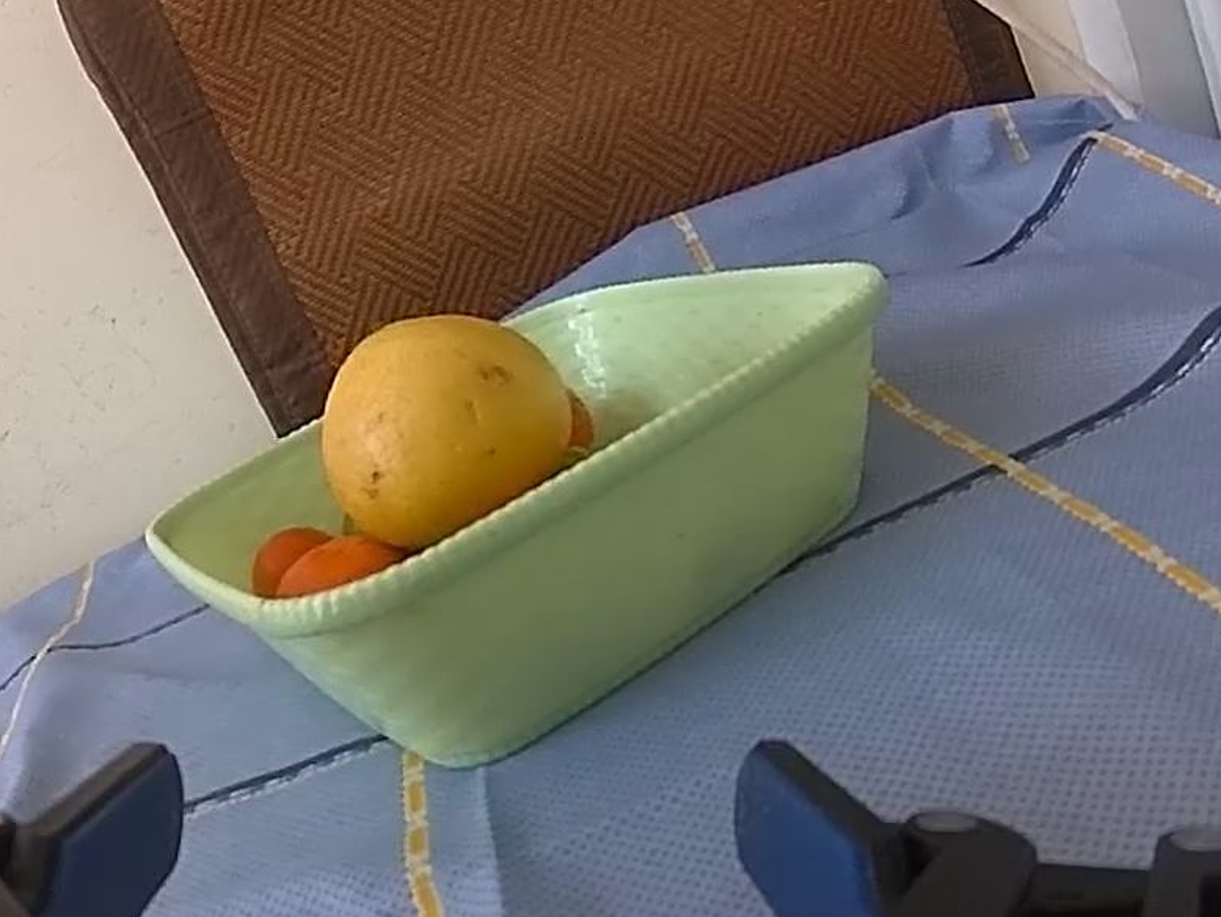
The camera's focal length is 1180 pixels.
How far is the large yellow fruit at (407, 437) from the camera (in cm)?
29.5
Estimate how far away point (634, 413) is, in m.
0.370
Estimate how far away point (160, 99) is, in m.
0.471
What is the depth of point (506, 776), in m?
0.242
